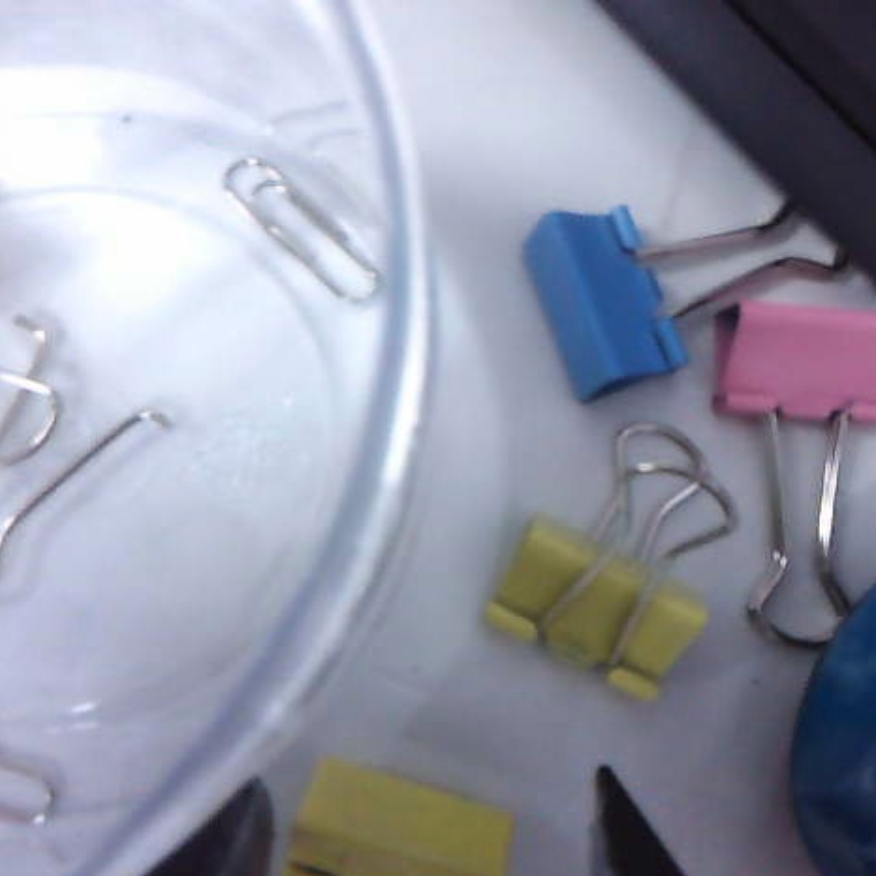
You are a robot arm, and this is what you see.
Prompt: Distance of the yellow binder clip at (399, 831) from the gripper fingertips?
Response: 14 mm.

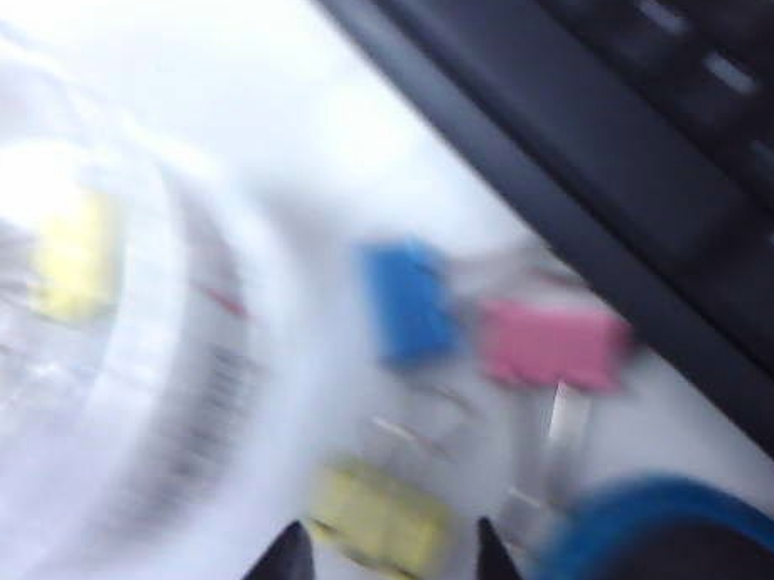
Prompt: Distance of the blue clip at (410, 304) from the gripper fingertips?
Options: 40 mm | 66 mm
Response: 66 mm

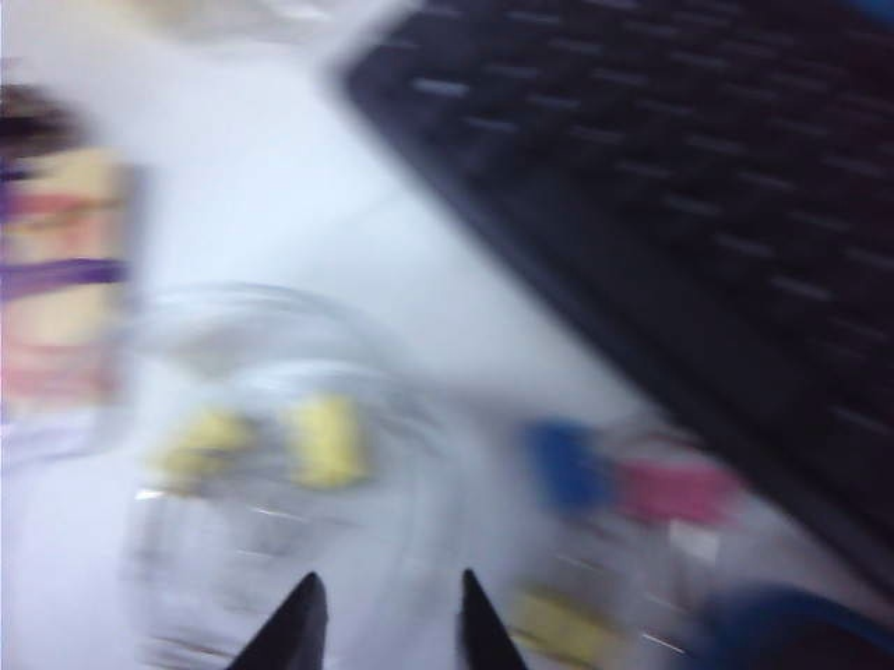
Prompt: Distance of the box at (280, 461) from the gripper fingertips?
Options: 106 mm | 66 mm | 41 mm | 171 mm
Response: 106 mm

